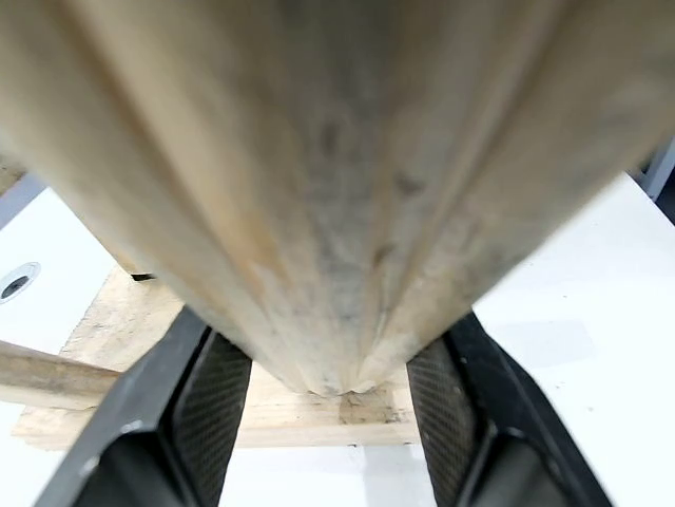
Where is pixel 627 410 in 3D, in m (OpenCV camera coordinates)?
(0.122, 0.059, 0.135)

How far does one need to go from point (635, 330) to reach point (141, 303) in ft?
0.900

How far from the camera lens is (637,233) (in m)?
0.194

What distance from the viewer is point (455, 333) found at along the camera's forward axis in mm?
64

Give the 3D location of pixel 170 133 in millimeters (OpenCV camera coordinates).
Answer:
(-18, -14, 34)

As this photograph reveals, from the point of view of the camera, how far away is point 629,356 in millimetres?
149

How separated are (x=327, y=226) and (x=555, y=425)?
0.052 m

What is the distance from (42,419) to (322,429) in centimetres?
13.8

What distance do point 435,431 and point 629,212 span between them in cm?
22.9

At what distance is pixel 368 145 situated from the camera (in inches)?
1.32

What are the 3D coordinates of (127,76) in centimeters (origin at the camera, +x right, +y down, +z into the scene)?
(-2.0, -1.8, 3.0)

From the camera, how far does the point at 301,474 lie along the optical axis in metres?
0.139

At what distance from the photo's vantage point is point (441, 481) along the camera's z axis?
6.6 centimetres

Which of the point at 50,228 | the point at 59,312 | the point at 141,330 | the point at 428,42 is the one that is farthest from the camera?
the point at 50,228

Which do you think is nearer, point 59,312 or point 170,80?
point 170,80

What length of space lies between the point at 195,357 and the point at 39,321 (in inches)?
11.34

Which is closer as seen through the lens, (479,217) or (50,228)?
(479,217)

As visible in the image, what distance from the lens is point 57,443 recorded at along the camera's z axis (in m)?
0.150

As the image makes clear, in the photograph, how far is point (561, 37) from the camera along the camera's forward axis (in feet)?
0.094

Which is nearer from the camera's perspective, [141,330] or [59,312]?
[141,330]

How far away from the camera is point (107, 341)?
7.33 inches

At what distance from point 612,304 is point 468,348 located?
15.9 centimetres

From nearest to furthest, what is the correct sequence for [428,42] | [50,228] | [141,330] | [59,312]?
[428,42] → [141,330] → [59,312] → [50,228]
